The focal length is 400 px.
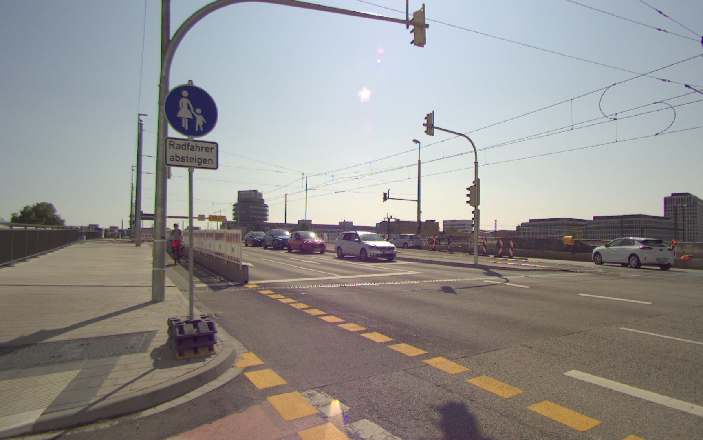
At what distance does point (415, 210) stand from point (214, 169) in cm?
4231

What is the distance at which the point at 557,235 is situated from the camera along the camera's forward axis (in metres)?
36.9

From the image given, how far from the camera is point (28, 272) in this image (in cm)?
1078

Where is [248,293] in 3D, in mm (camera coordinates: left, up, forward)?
(2394, -1646, 9413)

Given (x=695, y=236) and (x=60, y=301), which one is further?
(x=695, y=236)

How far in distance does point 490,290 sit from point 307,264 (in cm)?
854

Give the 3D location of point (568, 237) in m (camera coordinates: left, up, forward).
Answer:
(-19.59, -1.49, 35.73)

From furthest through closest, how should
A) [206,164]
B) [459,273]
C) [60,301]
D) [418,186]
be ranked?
1. [418,186]
2. [459,273]
3. [60,301]
4. [206,164]

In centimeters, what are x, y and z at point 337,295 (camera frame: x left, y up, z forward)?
(31, -167, 918)

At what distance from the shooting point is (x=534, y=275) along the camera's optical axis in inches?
491

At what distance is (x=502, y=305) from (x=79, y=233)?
4007 centimetres

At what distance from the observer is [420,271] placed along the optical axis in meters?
13.9

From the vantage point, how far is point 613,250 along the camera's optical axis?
2000 centimetres

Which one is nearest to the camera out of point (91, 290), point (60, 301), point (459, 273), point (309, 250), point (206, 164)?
point (206, 164)

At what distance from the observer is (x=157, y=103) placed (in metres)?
4.51

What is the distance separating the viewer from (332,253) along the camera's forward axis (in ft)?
75.8

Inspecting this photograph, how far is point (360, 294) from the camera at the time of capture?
30.0ft

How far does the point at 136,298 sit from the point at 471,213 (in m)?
14.0

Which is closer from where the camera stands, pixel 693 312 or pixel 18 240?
pixel 693 312

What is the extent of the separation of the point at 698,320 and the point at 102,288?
11.3m

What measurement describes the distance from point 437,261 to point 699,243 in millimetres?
23144

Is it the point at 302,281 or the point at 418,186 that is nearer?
the point at 302,281

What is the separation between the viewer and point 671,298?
28.6 ft
